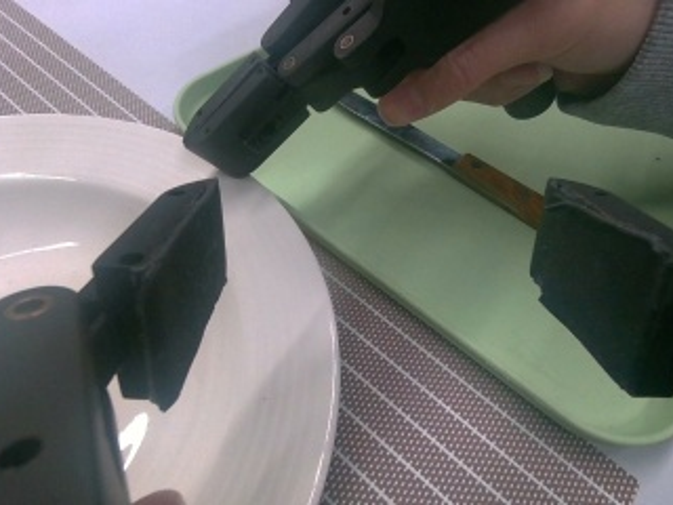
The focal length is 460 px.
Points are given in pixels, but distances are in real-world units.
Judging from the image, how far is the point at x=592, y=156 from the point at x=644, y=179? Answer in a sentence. Going straight from the point at x=592, y=156 to the point at x=644, y=179 covers 0.030 metres.
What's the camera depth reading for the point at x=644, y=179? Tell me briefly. The camera depth at the point at x=644, y=179 is 0.245 metres.
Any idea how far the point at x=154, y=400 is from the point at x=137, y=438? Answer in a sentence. From the point at x=154, y=400 to the point at x=137, y=438 it is 0.078 metres.
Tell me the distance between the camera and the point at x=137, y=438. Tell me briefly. The point at x=137, y=438 is at a depth of 0.145 metres.
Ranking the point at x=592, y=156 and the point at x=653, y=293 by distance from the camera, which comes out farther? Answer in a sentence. Given the point at x=592, y=156 and the point at x=653, y=293, the farther one from the lens is the point at x=592, y=156.
